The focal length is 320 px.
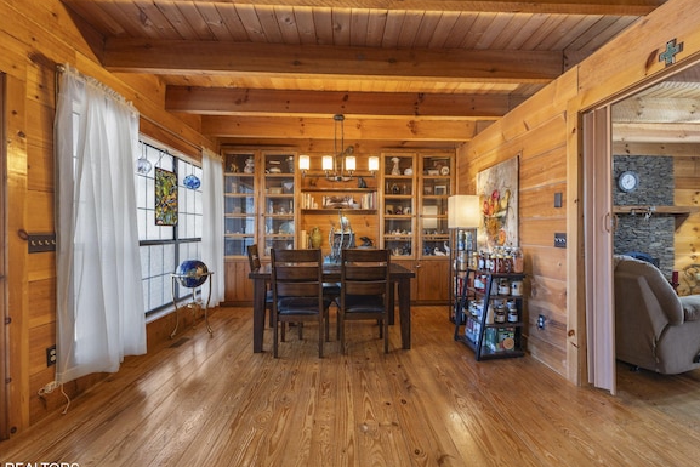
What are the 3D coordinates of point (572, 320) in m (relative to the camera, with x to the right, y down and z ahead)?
(1.67, 0.66, 2.34)

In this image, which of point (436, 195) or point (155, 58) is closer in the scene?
point (155, 58)

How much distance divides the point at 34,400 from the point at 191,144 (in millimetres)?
2956

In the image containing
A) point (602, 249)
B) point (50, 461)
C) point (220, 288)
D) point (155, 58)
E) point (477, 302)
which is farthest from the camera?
point (220, 288)

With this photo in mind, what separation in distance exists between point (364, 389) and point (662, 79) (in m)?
2.65

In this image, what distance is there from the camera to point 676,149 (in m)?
5.20

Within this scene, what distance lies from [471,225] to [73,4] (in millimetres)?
3878

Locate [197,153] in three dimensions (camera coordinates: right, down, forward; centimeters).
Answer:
(-198, -104, 418)

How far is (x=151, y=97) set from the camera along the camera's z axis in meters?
3.18

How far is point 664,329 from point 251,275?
3335 mm

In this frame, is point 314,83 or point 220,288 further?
point 220,288

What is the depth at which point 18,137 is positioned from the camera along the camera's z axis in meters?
1.85

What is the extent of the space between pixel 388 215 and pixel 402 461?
3733 mm

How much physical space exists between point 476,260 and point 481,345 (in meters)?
0.85

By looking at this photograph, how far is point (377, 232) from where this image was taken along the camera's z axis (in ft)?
16.9

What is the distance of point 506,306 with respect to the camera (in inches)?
113

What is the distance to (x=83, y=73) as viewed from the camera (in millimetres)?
2309

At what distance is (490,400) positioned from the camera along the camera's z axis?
83.1 inches

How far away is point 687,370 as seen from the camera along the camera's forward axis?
8.06ft

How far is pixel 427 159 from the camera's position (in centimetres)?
507

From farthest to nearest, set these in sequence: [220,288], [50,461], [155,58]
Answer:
[220,288], [155,58], [50,461]

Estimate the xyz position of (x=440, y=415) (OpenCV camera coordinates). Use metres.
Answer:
(0.57, 1.13, 1.95)

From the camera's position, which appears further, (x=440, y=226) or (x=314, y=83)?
(x=440, y=226)
